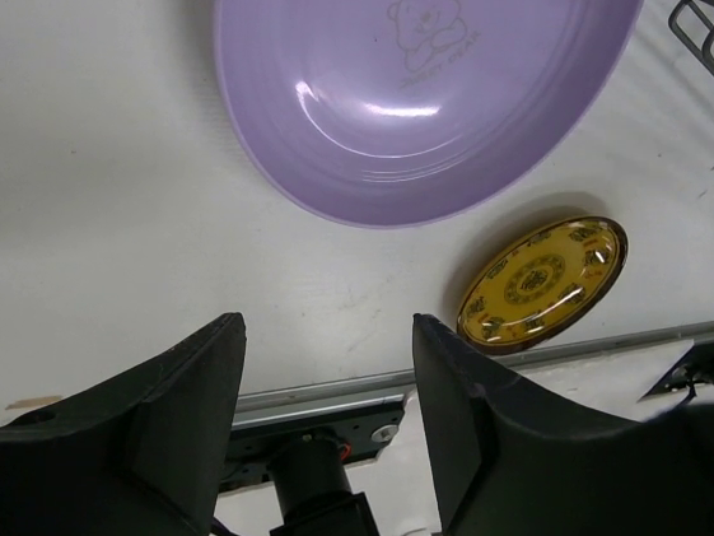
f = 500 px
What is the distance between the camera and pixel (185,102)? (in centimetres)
21.5
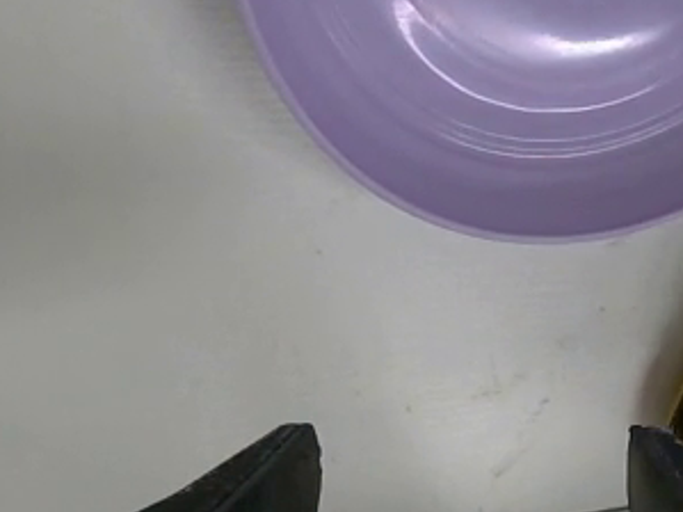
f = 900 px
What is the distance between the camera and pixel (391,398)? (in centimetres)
32.5
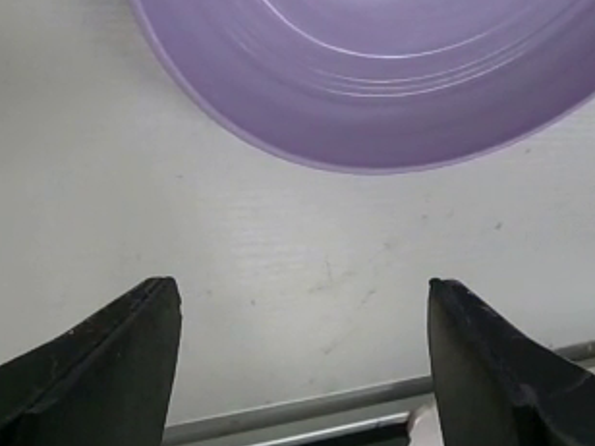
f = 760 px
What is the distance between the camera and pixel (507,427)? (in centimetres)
8.2
